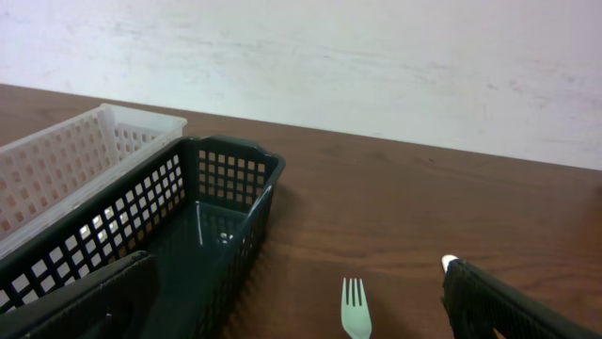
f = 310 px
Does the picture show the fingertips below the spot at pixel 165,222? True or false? True.
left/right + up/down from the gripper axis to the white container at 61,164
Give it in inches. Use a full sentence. The gripper should go 10.3 in to the left and 2.5 in down.
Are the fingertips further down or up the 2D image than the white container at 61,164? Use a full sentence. The fingertips are further down in the 2D image.
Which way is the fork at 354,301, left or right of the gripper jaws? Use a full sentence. To line up with the fork at 354,301, the gripper must shift right.
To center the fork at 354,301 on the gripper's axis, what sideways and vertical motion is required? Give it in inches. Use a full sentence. Move the gripper 2.0 in to the right and 6.3 in down.
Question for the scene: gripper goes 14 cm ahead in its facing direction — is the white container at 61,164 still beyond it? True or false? true
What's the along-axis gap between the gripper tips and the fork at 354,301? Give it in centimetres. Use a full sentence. The approach-axis offset between the TCP and the fork at 354,301 is 13.5 cm.
